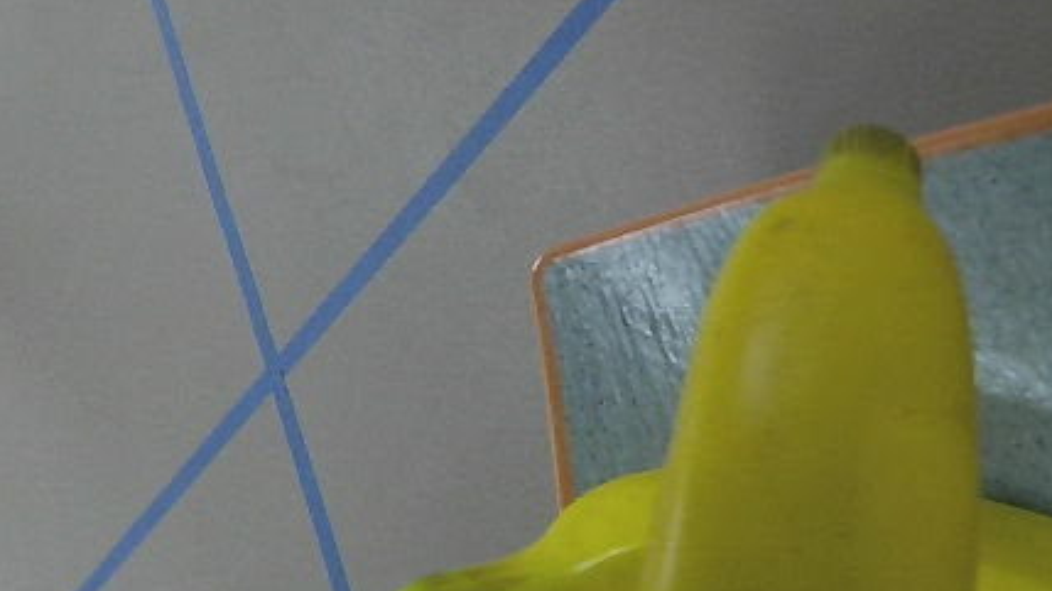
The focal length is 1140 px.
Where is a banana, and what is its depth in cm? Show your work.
Position in the image: (810, 572)
Endpoints: (674, 436), (977, 459)
Apparent size = sqrt((977 - 674)^2 + (459 - 436)^2) = 304 px
True size ≈ 3.2 cm
Distance from the camera = focal length * true size / apparent size = 1140 * 3.2 / 304 = 12.0 cm
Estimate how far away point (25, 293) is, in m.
0.633
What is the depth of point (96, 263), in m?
0.575
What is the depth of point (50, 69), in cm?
63.1
